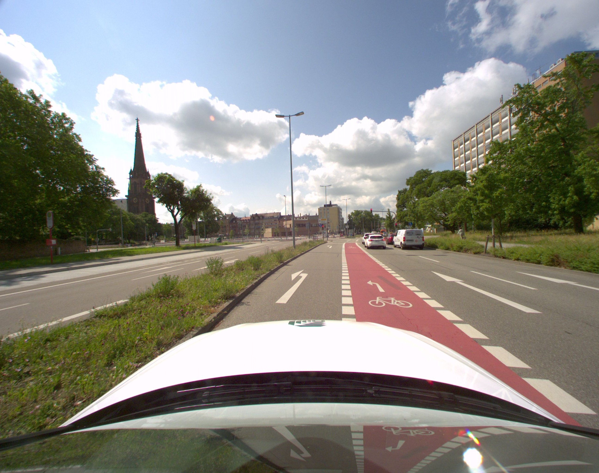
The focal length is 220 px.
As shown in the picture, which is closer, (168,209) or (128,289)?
(128,289)

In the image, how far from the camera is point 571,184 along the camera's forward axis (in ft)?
59.1

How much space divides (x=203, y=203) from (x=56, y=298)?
101ft

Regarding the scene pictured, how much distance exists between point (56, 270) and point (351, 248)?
22013 mm

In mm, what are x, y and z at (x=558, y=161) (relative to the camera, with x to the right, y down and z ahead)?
(23625, -6727, 20804)

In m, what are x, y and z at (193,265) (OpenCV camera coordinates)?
(-6.47, 1.78, 13.19)

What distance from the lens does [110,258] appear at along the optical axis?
18821 mm

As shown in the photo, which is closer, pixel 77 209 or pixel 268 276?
pixel 268 276

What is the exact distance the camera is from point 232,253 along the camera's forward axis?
76.8 feet

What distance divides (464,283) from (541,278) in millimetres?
2870

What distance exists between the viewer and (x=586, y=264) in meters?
7.65

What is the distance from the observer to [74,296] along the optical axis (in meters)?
6.71

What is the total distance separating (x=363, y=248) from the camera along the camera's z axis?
23342mm

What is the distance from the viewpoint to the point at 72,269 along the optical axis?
45.3 feet

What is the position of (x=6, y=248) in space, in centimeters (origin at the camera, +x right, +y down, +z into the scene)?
(-3338, 144, 2516)

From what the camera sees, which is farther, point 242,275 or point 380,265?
point 380,265

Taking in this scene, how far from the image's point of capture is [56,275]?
1218cm

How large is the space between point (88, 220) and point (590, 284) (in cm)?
4814

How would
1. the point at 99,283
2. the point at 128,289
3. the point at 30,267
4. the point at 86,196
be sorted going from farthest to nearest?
1. the point at 86,196
2. the point at 30,267
3. the point at 99,283
4. the point at 128,289

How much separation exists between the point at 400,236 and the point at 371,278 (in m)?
15.3

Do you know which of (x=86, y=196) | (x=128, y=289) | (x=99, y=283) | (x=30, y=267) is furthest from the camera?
(x=86, y=196)

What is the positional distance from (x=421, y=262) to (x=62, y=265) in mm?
22351

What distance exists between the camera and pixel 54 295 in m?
7.10
